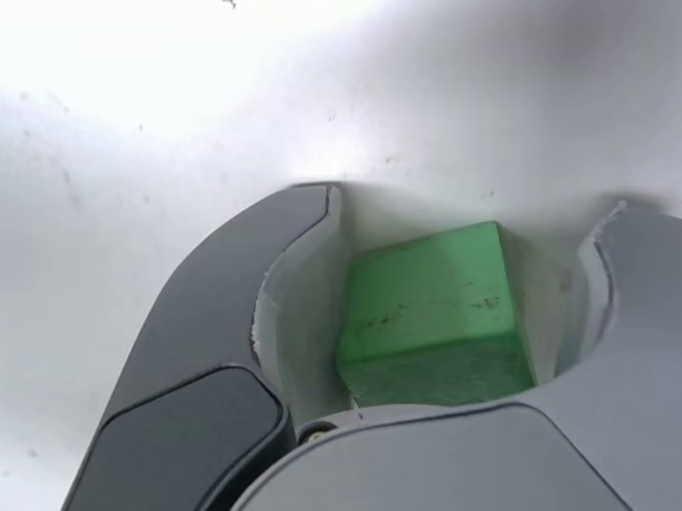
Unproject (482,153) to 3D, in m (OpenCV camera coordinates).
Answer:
(0.033, -0.024, 0.125)

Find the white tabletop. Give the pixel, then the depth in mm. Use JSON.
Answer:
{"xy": [108, 79], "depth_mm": 125}

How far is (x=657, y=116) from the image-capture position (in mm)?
116

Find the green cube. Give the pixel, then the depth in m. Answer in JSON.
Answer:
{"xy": [431, 313], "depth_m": 0.117}

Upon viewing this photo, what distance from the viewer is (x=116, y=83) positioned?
12.6 cm

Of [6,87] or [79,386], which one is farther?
[79,386]

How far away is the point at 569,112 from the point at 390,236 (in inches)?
2.03

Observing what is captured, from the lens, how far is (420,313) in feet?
0.39

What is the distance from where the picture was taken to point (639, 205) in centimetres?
12.8

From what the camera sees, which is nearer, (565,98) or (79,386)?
(565,98)

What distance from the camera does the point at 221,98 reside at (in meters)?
0.12

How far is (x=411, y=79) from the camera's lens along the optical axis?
0.385ft

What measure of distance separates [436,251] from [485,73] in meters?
0.04

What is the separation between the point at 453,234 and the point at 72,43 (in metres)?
0.10

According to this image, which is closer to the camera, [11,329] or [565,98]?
[565,98]

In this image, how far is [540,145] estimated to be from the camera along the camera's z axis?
123 millimetres

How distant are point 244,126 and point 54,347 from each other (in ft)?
0.38

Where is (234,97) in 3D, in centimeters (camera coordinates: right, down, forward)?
(-2.5, -3.7, 12.4)

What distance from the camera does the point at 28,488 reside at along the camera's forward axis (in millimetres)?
252
